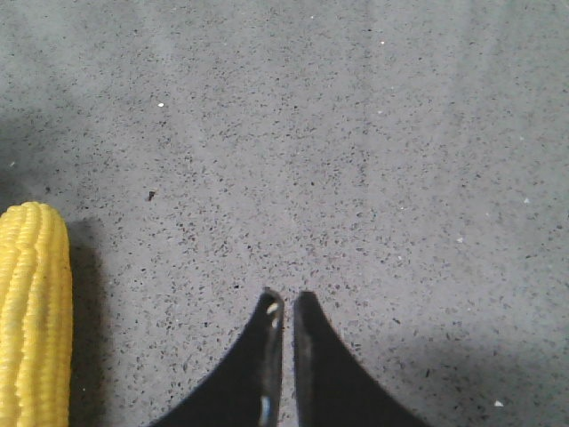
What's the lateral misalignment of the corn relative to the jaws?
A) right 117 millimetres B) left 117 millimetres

B

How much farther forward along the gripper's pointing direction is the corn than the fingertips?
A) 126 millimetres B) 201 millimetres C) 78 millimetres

C

